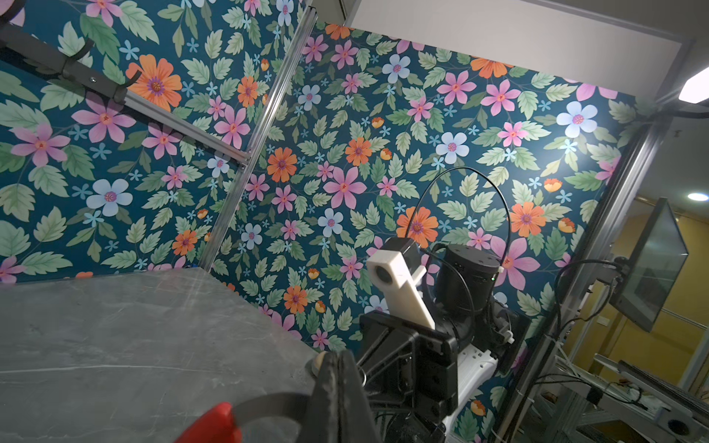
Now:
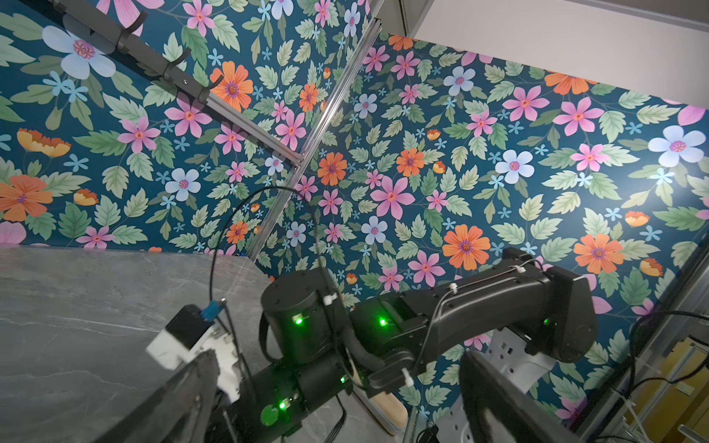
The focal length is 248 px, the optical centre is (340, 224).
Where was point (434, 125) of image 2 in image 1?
[377, 113]
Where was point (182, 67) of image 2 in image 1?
[86, 62]
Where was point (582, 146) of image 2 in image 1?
[506, 124]
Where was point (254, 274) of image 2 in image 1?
[210, 284]
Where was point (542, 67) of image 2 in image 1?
[467, 53]
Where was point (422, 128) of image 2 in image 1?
[366, 116]
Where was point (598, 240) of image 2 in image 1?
[525, 207]
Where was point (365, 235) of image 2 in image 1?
[322, 228]
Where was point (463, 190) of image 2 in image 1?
[410, 174]
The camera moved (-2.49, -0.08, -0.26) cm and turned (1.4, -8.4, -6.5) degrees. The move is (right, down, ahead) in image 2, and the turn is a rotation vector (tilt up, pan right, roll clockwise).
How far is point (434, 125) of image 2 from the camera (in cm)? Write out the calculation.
Same point in image 1: (377, 113)
Lens distortion: small
With the camera's turn undone = (377, 113) rotated by (-1.4, 8.4, 6.5) degrees = (427, 123)
Shift in x = 427 - 434 = -7 px, too small to triangulate
Depth: about 77.5 cm
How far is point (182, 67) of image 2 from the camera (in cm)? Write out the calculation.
Same point in image 1: (86, 62)
Lens distortion: small, but non-square pixels can throw off triangulation
Depth: about 53.0 cm
